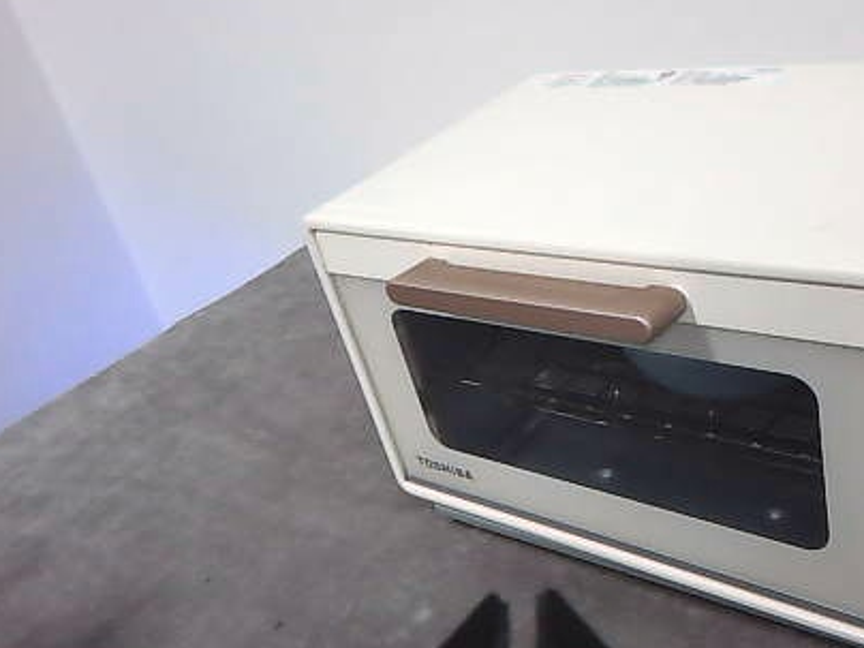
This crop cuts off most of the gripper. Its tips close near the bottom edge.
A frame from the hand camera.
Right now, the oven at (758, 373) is 0.254 meters from the gripper tips.
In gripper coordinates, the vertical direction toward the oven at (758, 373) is down.
